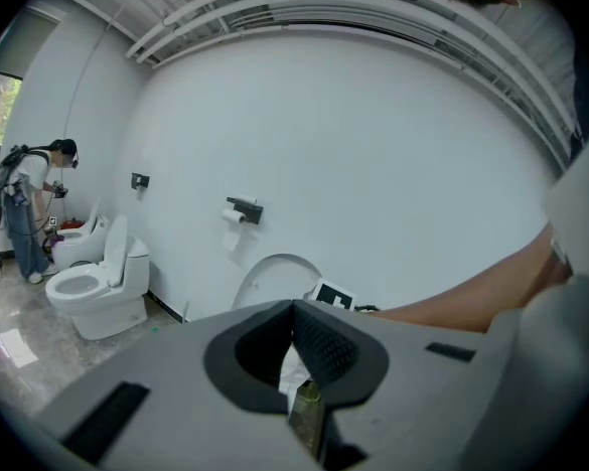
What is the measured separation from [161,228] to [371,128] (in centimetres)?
151.0

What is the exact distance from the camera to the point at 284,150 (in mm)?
712

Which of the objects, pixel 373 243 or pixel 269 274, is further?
pixel 373 243

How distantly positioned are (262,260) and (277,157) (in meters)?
0.522

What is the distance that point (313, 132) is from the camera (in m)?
0.677

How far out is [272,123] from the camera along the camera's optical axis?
70.6 centimetres

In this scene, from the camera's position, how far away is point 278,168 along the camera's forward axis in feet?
2.386

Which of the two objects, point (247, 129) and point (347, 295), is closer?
point (347, 295)

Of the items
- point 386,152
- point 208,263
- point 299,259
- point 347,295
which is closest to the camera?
point 347,295

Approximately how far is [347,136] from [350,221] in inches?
16.99

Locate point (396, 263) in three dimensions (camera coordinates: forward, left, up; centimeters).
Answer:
(67.1, -50.1, -14.1)

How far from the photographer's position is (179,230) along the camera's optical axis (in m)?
0.880

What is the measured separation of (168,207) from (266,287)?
935mm

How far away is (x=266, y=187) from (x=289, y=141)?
0.896 feet

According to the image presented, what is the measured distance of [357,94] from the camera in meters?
0.608

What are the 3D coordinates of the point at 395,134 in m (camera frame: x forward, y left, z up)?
(0.605, -0.521, 0.511)

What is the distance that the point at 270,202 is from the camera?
752mm

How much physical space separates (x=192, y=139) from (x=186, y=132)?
11.3cm

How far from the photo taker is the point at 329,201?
70.1cm

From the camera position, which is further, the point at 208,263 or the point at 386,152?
the point at 208,263

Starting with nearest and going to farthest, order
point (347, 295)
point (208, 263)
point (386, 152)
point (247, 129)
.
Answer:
point (347, 295) → point (386, 152) → point (247, 129) → point (208, 263)

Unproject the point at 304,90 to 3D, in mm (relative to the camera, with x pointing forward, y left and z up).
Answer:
(653, -65, 827)

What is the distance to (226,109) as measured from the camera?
74.2 cm
